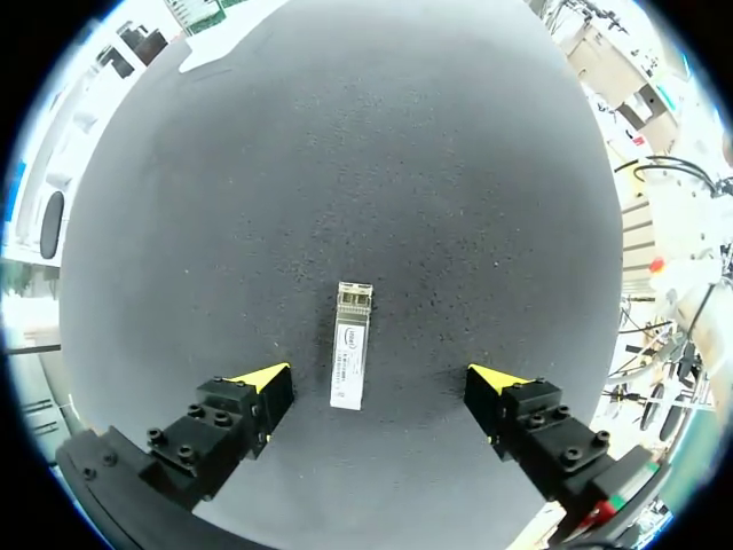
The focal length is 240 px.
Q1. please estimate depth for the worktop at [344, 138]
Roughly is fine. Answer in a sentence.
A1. The scene depth at the worktop at [344, 138] is 11 cm.

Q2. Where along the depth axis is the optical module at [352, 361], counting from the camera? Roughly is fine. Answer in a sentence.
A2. From where the picture was taken, the optical module at [352, 361] is about 10 cm away.

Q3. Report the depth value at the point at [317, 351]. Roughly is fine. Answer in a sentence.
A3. In this image, the depth of the point at [317, 351] is roughly 10 cm.

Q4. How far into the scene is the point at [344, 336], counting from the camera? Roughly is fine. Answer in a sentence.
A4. The point at [344, 336] sits 10 cm from the camera.

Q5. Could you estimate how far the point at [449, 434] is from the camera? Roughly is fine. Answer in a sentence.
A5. The distance between the lens and the point at [449, 434] is 10 cm.

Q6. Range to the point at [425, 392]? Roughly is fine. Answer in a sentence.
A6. Measured from the camera, the point at [425, 392] is 10 cm away.

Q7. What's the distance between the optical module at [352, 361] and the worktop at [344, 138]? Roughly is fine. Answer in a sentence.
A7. The worktop at [344, 138] lies at a distance from the optical module at [352, 361] of about 11 cm.

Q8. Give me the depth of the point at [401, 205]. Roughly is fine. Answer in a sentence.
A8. The distance from the camera to the point at [401, 205] is 11 cm.

